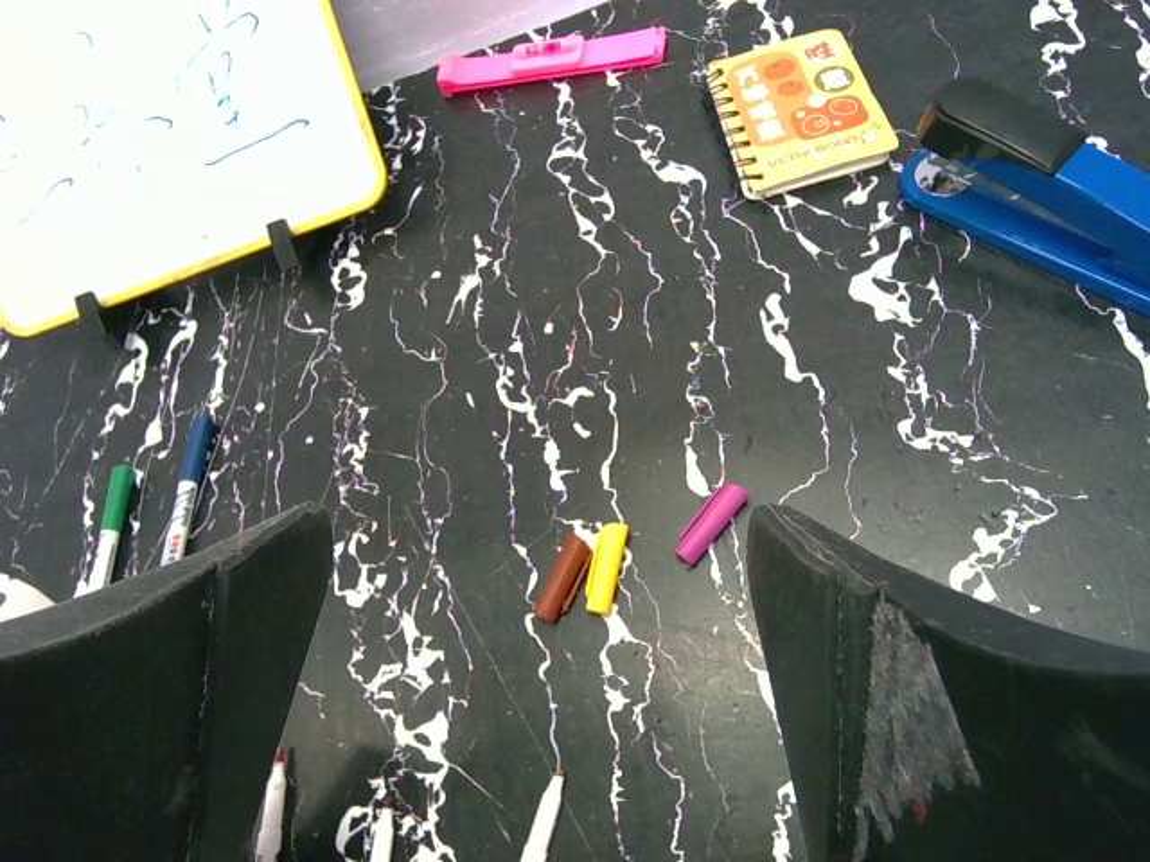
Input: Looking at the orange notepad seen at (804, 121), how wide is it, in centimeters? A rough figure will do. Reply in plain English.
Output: The orange notepad seen at (804, 121) measures 8 cm across.
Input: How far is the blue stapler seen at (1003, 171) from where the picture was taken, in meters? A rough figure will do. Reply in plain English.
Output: The blue stapler seen at (1003, 171) lies at roughly 0.31 m from the camera.
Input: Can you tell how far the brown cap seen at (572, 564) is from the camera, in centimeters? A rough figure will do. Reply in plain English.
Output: From where the picture was taken, the brown cap seen at (572, 564) is about 33 cm away.
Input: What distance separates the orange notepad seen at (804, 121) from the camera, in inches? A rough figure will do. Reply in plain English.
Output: The distance from the camera to the orange notepad seen at (804, 121) is 15 in.
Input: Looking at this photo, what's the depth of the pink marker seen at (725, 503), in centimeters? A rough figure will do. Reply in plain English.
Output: Looking through the camera, the pink marker seen at (725, 503) is about 32 cm away.
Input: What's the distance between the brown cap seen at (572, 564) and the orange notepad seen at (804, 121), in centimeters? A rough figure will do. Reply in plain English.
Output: Between the brown cap seen at (572, 564) and the orange notepad seen at (804, 121), the distance is 27 cm.
